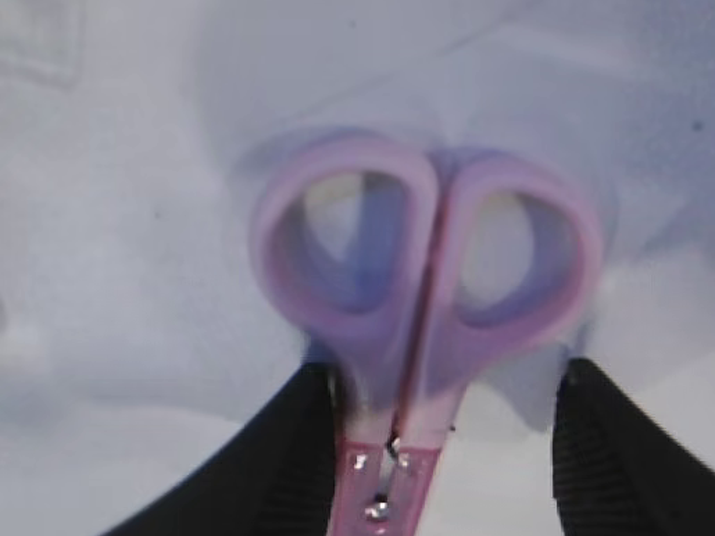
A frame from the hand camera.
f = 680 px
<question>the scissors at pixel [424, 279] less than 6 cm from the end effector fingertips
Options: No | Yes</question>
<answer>Yes</answer>
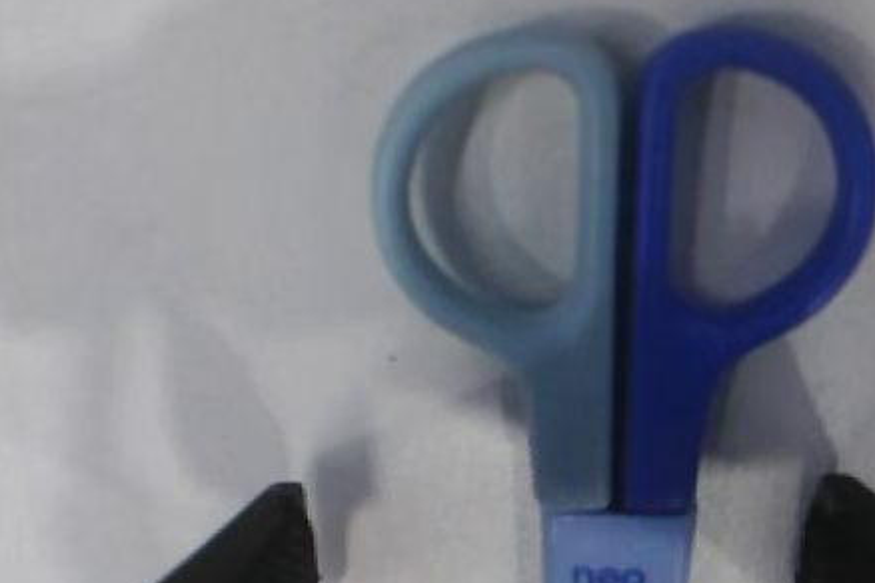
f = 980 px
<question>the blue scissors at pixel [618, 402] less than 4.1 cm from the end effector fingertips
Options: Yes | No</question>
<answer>Yes</answer>
